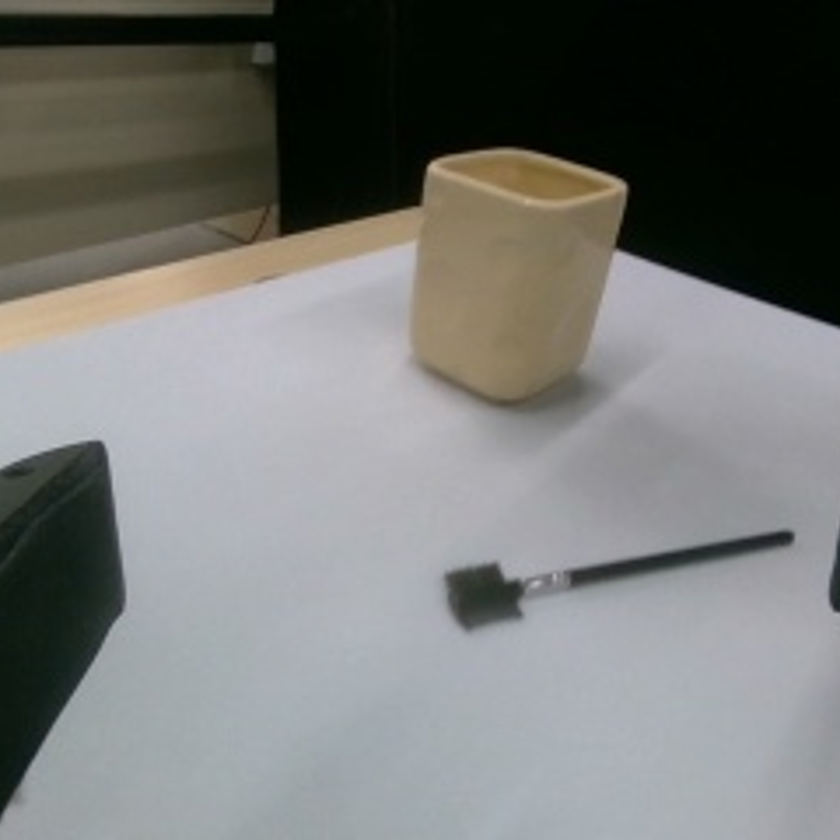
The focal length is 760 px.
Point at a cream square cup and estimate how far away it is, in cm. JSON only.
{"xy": [516, 271], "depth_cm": 35.6}
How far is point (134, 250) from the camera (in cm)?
168.3
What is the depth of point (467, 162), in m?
0.40
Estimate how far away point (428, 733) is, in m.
0.23
